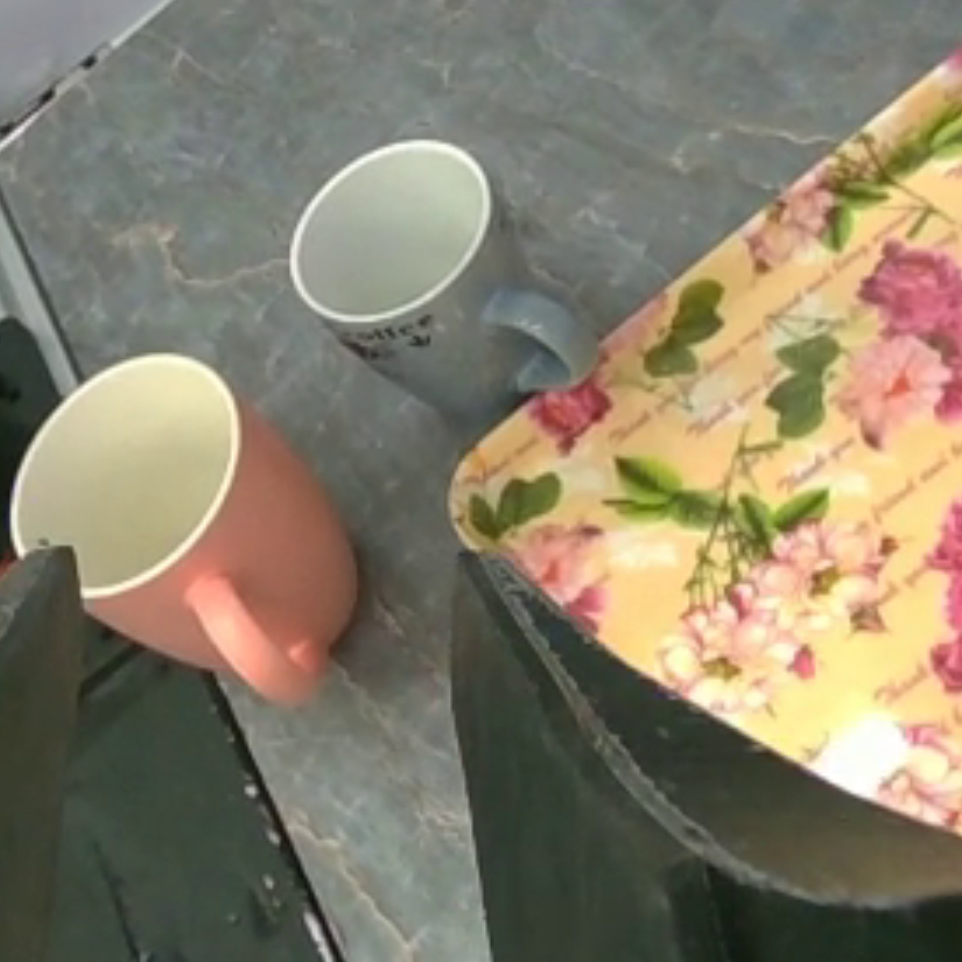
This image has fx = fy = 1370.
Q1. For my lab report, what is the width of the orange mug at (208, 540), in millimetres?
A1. 73 millimetres

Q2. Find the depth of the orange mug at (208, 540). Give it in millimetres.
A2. 382 millimetres

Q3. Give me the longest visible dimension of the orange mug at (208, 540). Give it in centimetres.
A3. 11.7 centimetres

